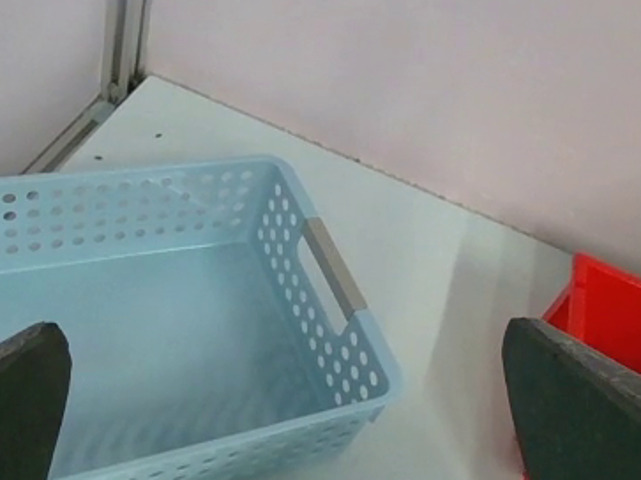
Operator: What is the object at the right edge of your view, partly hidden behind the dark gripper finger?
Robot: It is a red container, only partly in view.
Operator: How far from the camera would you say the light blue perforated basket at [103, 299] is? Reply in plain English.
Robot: Looking through the camera, the light blue perforated basket at [103, 299] is about 53.5 cm away.
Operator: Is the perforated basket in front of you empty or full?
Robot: Empty
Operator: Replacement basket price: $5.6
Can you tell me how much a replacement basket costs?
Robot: A replacement basket costs $5.6.
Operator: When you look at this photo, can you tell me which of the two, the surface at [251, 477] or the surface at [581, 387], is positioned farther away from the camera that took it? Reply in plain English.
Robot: Of the pair the surface at [251, 477] and the surface at [581, 387], the one farther out is the surface at [251, 477].
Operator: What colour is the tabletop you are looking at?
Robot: White
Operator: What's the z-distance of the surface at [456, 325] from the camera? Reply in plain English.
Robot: The range from the camera to the surface at [456, 325] is 61.0 cm.
